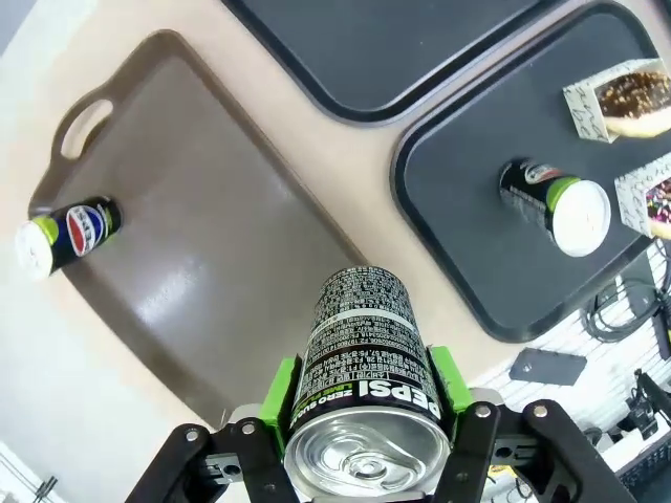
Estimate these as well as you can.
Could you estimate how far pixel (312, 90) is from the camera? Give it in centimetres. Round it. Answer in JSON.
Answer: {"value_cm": 30}
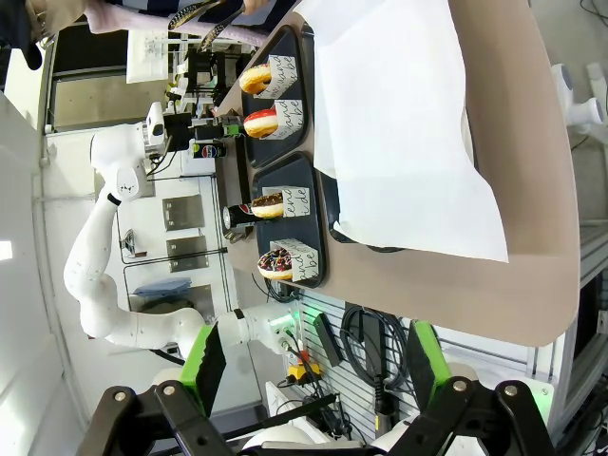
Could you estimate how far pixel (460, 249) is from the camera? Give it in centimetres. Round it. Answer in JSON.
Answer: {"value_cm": 31}
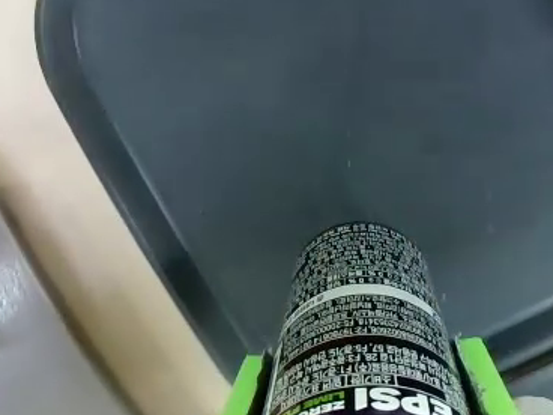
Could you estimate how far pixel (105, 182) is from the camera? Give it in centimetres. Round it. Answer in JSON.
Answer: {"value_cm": 23}
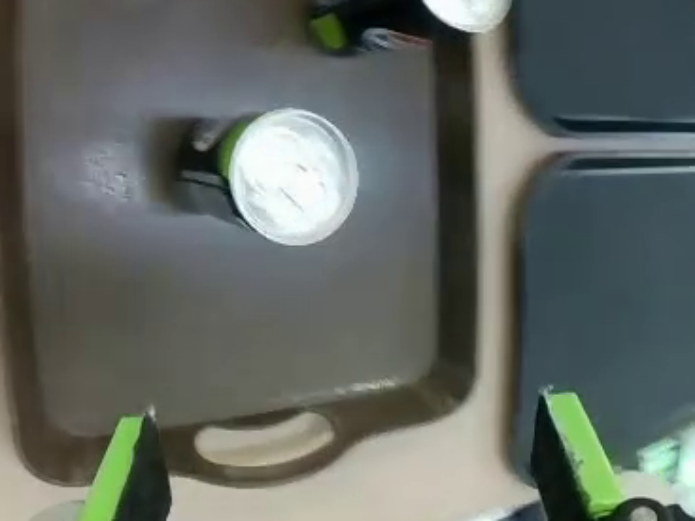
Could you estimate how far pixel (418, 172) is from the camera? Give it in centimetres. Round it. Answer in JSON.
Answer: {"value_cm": 43}
